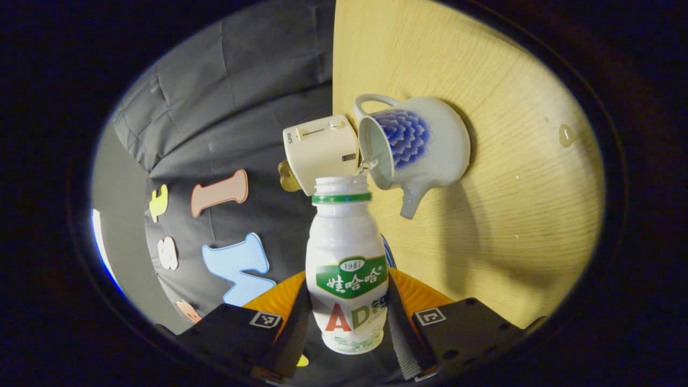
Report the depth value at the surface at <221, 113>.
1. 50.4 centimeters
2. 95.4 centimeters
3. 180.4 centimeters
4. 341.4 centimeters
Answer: 1.
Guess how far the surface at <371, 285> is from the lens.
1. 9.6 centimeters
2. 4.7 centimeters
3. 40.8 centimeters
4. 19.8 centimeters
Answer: 1.
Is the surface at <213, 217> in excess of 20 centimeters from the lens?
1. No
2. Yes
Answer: 2.
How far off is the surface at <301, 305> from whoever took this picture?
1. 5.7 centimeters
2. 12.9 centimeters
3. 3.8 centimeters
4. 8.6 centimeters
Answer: 4.
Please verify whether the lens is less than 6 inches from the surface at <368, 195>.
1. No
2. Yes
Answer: 2.
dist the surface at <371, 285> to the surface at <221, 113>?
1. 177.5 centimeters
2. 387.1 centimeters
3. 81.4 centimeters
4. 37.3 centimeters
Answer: 3.
